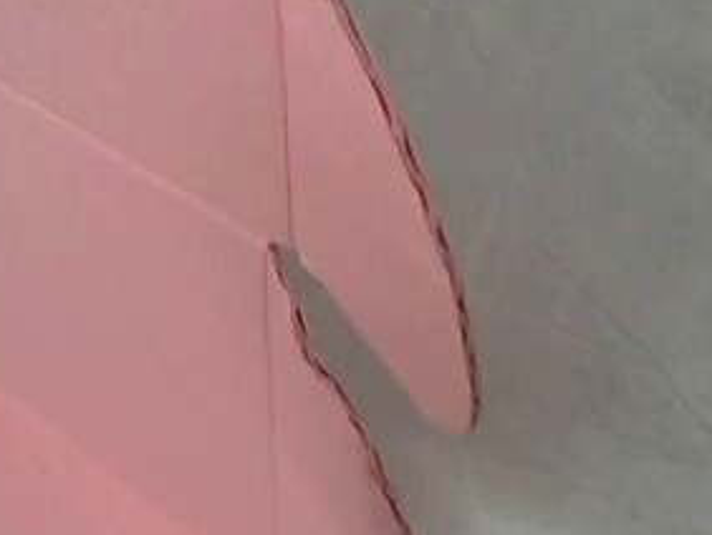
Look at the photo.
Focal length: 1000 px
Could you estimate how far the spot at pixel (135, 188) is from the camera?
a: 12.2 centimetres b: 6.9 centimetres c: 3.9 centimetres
a
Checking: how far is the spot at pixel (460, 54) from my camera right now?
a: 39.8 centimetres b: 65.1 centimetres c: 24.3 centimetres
c
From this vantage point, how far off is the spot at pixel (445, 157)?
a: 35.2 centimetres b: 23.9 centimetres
b
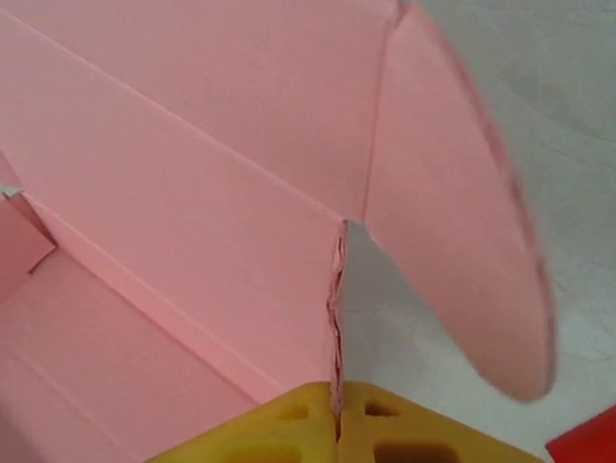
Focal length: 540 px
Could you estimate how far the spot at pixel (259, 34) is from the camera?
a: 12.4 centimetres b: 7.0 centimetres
b
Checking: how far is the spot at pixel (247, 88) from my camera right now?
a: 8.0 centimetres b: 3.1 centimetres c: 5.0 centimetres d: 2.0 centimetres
a
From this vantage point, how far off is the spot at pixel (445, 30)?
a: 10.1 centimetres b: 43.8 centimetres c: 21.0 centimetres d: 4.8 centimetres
c
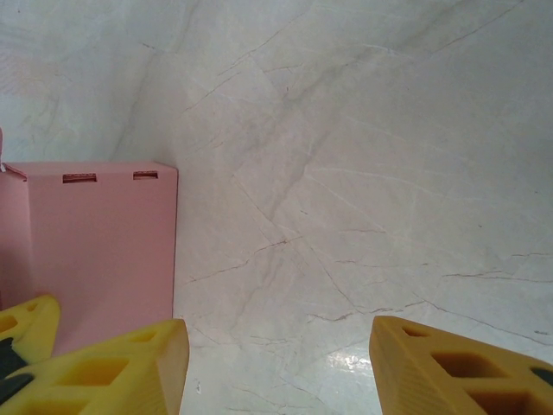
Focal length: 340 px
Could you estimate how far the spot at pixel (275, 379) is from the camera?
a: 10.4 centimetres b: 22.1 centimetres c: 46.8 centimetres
b
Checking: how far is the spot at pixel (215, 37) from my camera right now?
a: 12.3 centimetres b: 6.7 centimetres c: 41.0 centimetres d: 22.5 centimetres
d
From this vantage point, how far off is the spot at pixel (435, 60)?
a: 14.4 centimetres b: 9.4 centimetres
a
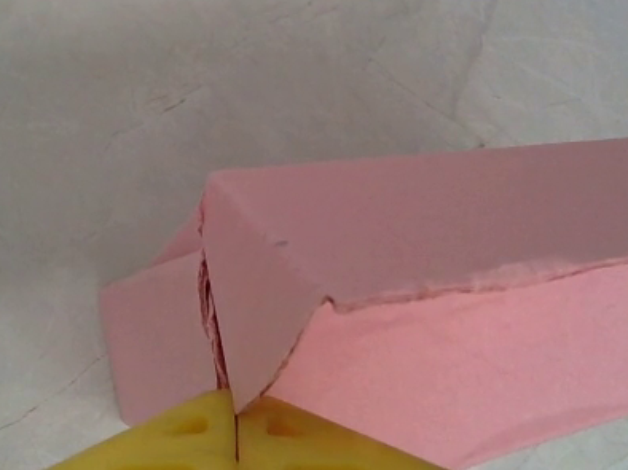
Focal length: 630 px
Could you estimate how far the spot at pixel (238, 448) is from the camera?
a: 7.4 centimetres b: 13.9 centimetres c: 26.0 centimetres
a
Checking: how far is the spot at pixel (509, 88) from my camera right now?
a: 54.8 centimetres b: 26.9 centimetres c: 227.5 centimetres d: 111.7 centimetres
b
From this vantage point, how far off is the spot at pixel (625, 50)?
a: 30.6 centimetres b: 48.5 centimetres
a
